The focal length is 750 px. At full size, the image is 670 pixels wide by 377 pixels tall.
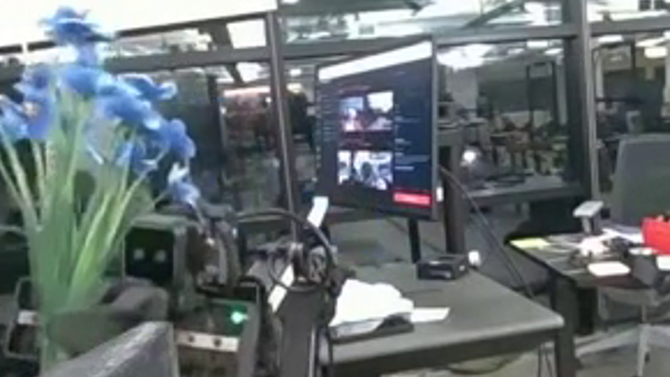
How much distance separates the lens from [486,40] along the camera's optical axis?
372.6cm

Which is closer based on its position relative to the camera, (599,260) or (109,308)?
(109,308)

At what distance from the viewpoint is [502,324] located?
131.1 cm

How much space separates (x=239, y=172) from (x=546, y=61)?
5.391 ft

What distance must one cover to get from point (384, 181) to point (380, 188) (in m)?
0.026

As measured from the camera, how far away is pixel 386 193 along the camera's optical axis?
1.424 metres

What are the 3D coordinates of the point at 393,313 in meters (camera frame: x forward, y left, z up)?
(1.383, -0.113, -0.233)

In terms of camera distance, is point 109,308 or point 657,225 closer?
point 109,308

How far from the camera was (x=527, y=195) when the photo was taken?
3.668 meters

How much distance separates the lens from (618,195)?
349.8 centimetres

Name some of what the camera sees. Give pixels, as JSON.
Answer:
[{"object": "blue flowers", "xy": [65, 107]}]

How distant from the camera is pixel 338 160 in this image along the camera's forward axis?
1.624 metres

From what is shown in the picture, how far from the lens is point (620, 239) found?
8.844 ft

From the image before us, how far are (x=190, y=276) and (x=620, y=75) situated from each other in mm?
3743

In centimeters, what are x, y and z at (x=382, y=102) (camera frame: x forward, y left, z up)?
(143.4, -9.4, 16.2)

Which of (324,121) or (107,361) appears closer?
(107,361)

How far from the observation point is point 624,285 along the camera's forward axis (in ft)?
7.823

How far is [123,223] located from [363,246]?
10.320ft
